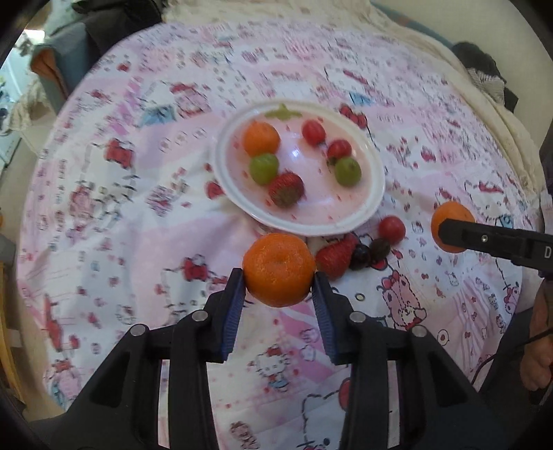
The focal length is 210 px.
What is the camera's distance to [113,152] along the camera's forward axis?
0.607 feet

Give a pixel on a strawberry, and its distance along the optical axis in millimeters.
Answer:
[335, 254], 178 millimeters

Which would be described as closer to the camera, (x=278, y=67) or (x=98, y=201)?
(x=98, y=201)

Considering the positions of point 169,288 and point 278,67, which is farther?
point 278,67

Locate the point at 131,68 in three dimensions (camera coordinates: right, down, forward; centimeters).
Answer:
(-27.3, -28.6, 24.5)

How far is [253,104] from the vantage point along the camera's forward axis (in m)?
0.243

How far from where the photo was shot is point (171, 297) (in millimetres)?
150

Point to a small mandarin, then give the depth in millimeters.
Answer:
[278, 267], 108 millimeters

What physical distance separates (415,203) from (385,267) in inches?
3.99

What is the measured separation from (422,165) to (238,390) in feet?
1.192

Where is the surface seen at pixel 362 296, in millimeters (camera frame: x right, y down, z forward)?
(75, 66, 171)

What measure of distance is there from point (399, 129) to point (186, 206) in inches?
13.19

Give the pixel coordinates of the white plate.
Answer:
[375, 194]

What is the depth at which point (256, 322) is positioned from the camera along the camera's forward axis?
6.29 inches

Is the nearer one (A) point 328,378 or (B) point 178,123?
(A) point 328,378

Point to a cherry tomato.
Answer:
(391, 228)

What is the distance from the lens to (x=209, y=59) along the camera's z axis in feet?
1.028

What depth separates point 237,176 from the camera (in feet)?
0.708

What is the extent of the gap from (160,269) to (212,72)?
0.331 meters

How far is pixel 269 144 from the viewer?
0.215 metres

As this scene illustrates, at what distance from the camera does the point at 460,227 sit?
4.25 inches
